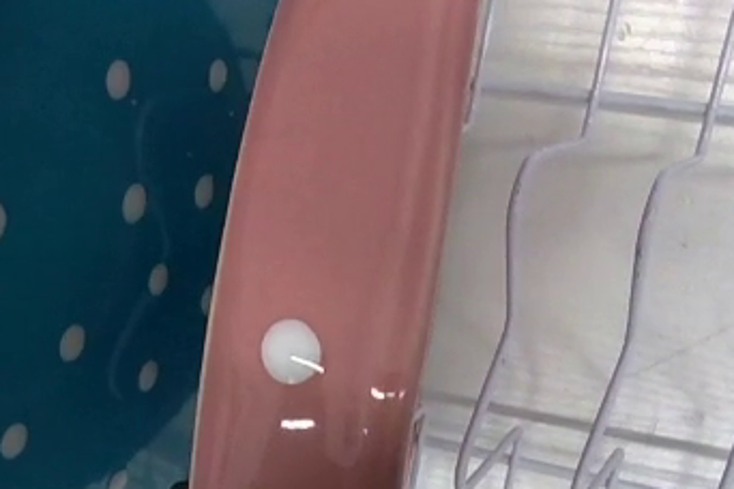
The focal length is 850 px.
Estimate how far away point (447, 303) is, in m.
0.28
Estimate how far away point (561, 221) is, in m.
0.26
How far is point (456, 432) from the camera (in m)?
0.29
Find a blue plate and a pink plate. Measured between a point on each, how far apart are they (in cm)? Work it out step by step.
Blue plate: at (3, 211), depth ≈ 14.6 cm
Pink plate: at (318, 335), depth ≈ 9.5 cm
Difference in the image plane ≈ 5.8 cm
Depth difference = 14.6 - 9.5 = 5.1 cm
Distance = sqrt(difference in the image plane^2 + depth difference^2) = sqrt(5.8^2 + 5.1^2) = 7.7 cm
